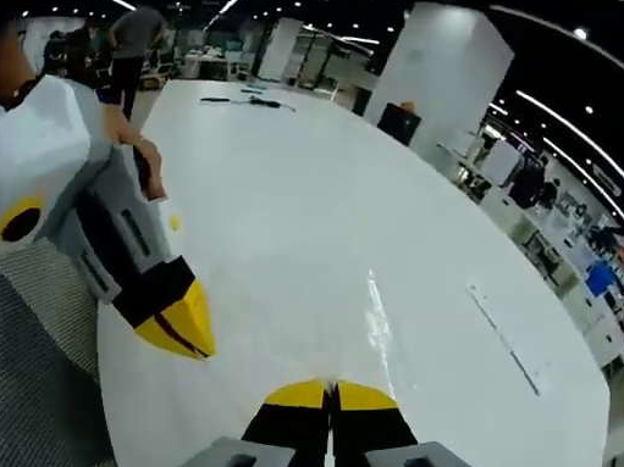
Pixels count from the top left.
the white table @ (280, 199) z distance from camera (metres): 0.5
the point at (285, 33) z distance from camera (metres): 3.7
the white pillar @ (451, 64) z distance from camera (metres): 1.8
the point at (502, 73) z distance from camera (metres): 1.8
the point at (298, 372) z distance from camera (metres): 0.2
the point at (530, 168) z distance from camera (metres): 1.6
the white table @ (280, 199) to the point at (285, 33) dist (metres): 4.9
